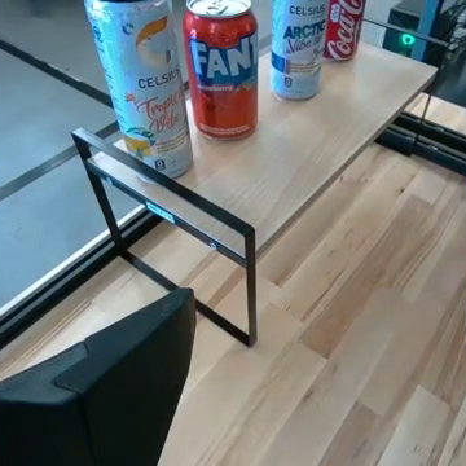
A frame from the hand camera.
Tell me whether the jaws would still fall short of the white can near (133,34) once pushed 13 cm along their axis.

yes

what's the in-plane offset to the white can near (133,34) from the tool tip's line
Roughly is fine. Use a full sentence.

For the TCP to aim directly at the white can near (133,34), the required in-plane correction is 12 cm left and 9 cm up.

